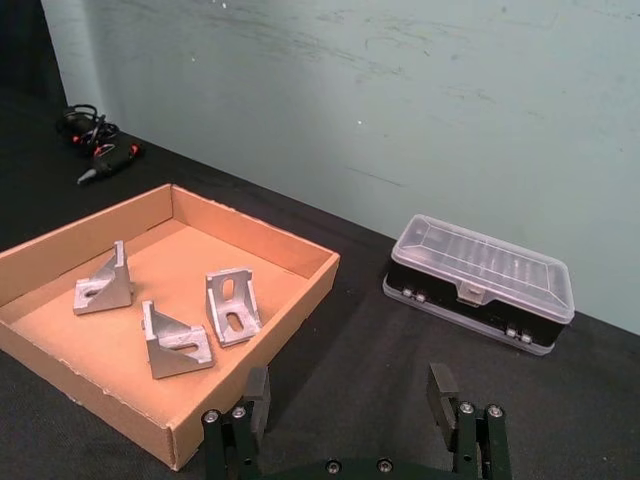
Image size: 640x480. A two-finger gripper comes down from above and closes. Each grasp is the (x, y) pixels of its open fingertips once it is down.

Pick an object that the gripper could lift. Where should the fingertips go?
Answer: [[108, 256], [124, 313]]

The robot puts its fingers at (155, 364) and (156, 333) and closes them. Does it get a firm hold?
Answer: No

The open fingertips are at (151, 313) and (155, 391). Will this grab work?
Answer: Yes

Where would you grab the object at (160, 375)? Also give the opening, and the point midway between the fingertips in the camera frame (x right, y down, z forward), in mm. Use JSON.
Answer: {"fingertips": [[146, 381], [177, 315]], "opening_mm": 59, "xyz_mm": [-107, 72, 269]}

